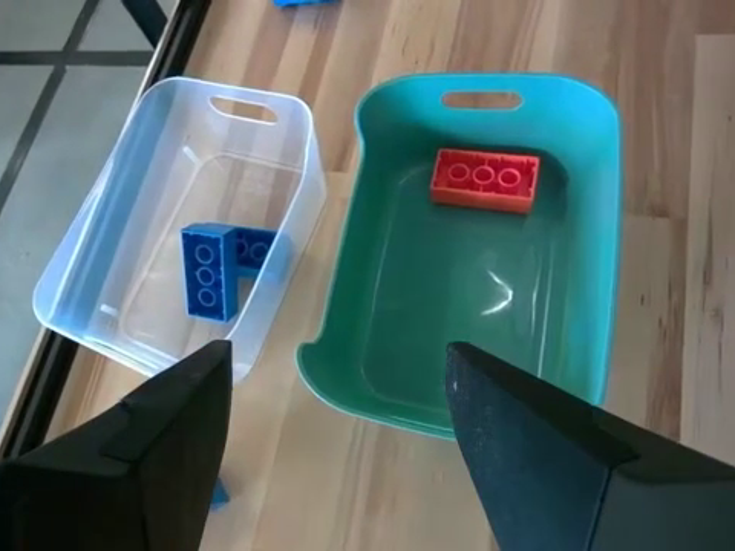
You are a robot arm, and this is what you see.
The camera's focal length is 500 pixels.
<question>Is the blue block near (209, 242) sitting left or right of the fingertips?</question>
<answer>left</answer>
<question>For the fingers to point straight at the red block near (480, 181), how much horizontal and vertical travel is needed, in centimeters? Roughly is fine. Spell it out.</question>
<answer>right by ten centimetres and up by one centimetre</answer>
<question>does the teal bin near (493, 280) fall within 19 centimetres of gripper tips</question>
<answer>no</answer>
